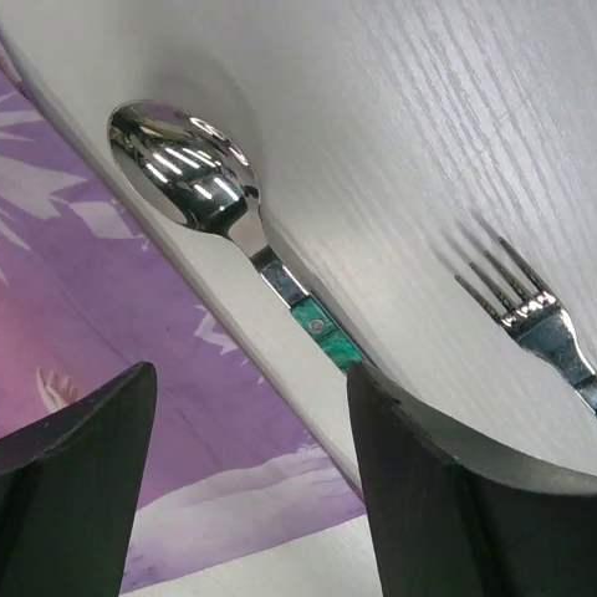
A point one quarter of the way from the spoon near column 189, row 163 toward the fork near column 524, row 305 lies on which side of the spoon near column 189, row 163, right or left? right
To slide the spoon near column 189, row 163 to the horizontal centre of the photo, which way should it move, right or left? right
